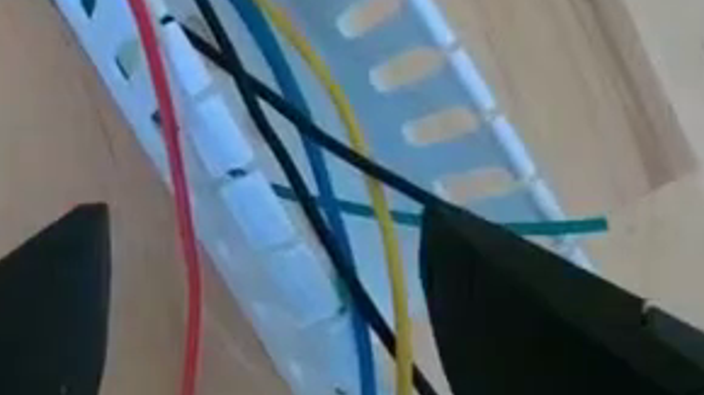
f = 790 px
<question>Report the depth value at the surface at [142, 209]. Answer in inches. Leave out the unit.</question>
<answer>6.4</answer>
<question>How far is the surface at [57, 233] to the surface at [693, 122] in inches? Leave out the unit.</question>
<answer>7.3</answer>
<question>Which is at less depth: the surface at [634, 304] or the surface at [52, 66]?</question>
<answer>surface at [634, 304]</answer>
<question>In this picture, how far from the camera is the surface at [263, 388] in inches? Leave out the unit.</question>
<answer>6.7</answer>
<question>At what distance from the camera does the surface at [57, 233] appear in inches? Leave out the unit.</question>
<answer>3.4</answer>
